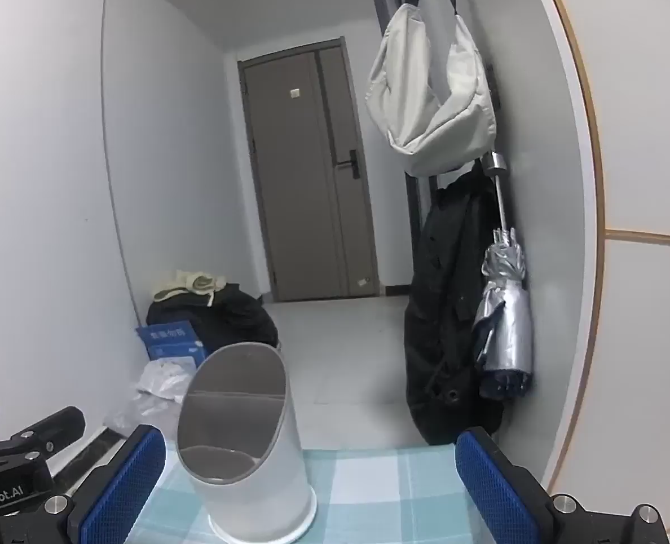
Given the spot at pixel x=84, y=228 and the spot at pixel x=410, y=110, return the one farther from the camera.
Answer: The spot at pixel x=84, y=228
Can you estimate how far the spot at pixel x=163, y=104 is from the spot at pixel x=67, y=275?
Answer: About 44.1 inches
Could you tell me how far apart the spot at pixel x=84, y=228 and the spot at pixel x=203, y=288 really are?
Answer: About 22.6 inches
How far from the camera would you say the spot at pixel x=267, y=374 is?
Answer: About 11.8 inches
